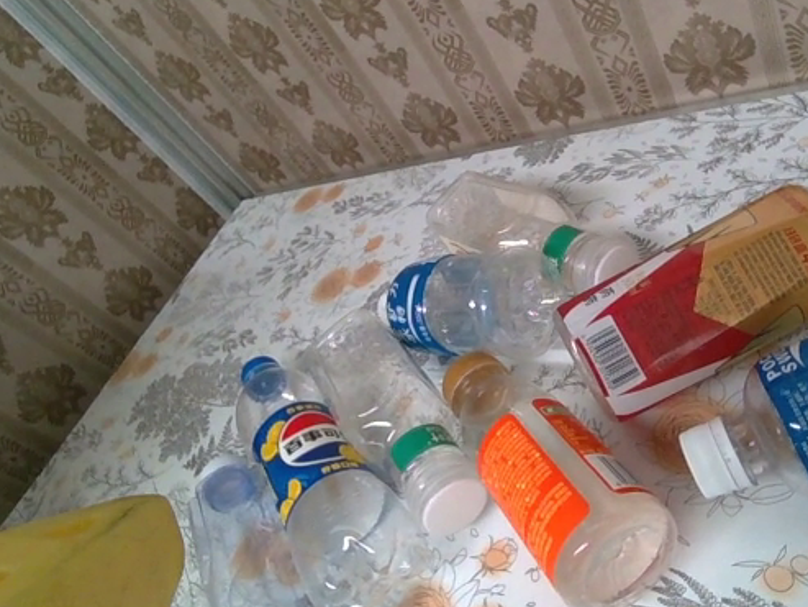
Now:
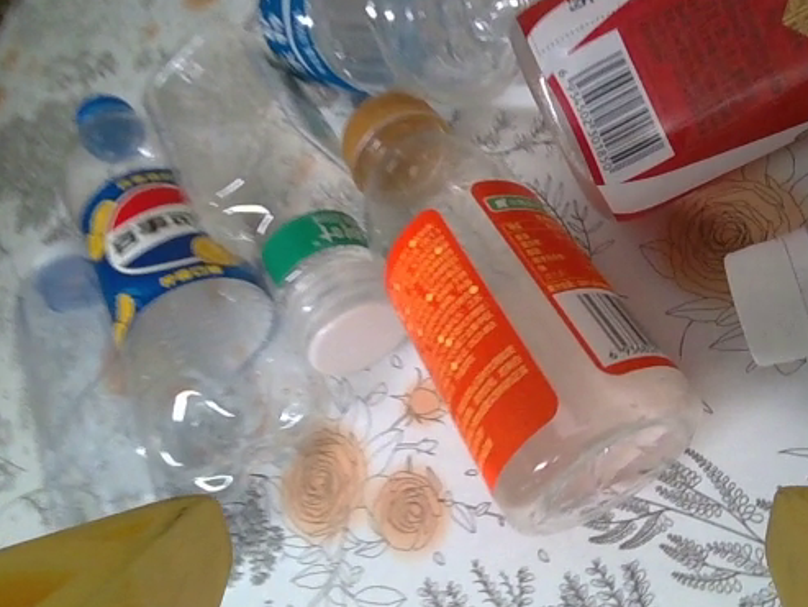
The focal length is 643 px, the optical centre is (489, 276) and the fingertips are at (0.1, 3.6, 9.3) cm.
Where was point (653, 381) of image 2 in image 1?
[642, 500]
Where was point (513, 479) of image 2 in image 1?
[564, 563]
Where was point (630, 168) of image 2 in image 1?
[622, 386]
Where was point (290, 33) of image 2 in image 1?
[410, 317]
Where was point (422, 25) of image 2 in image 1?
[499, 312]
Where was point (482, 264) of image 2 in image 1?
[542, 441]
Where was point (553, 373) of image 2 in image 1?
[585, 493]
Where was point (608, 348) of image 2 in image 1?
[615, 481]
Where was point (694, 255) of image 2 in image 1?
[670, 448]
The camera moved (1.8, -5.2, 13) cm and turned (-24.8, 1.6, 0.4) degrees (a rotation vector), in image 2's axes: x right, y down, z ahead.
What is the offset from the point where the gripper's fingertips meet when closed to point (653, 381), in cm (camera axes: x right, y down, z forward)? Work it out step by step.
Same point in image 1: (642, 500)
Lens distortion: small
Corrected for the turn = (642, 500) rotated by (24.8, -1.6, -0.4) degrees = (616, 212)
Shift in y = 212 − 381 = -169 px
Pixels from centre = 212 − 276 = -64 px
Depth = (focal length × move down − pixels from centre × move ahead) / shift = (643 × (-5.2) − (-64) × 13) / (-169) = (-3343.6 − (-832)) / (-169) = -2511.6 / (-169) = 14.9 cm
Right of the camera = (x − centre x) × depth / focal length = (653 − 489) × 14.9 / 643 = 3.8 cm
Down from the camera = (y − centre y) × depth / focal length = (381 − 276) × 14.9 / 643 = 2.4 cm
From the fingertips = (right, down, depth) − fingertips = (3.8, 2.4, 14.9) − (0.1, 3.6, 9.3) = (3.7, -1.2, 5.6) cm
Between the fingers? no
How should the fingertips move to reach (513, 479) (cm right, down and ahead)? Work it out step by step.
Same point in image 1: (564, 563)
Lens distortion: small
Corrected for the turn = (564, 563) rotated by (24.8, -1.6, -0.4) degrees = (541, 267)
Shift in y = 267 − 479 = -212 px
Pixels from centre = 267 − 276 = -9 px
Depth = (focal length × move down − pixels from centre × move ahead) / shift = (643 × (-5.2) − (-9) × 13) / (-212) = (-3343.6 − (-117)) / (-212) = -3226.6 / (-212) = 15.2 cm
Right of the camera = (x − centre x) × depth / focal length = (513 − 489) × 15.2 / 643 = 0.6 cm
Down from the camera = (y − centre y) × depth / focal length = (479 − 276) × 15.2 / 643 = 4.8 cm
From the fingertips = (right, down, depth) − fingertips = (0.6, 4.8, 15.2) − (0.1, 3.6, 9.3) = (0.5, 1.2, 5.9) cm
Between the fingers? no
